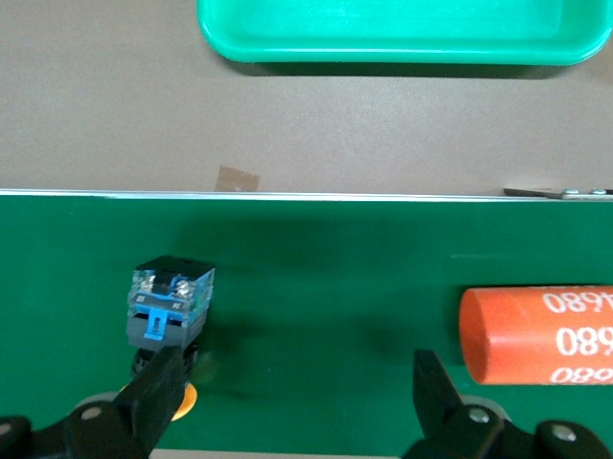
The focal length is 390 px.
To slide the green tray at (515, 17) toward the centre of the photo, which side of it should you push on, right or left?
Right.
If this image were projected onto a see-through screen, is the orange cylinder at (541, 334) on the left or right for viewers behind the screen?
Left.
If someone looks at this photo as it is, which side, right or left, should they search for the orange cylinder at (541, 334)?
Right.
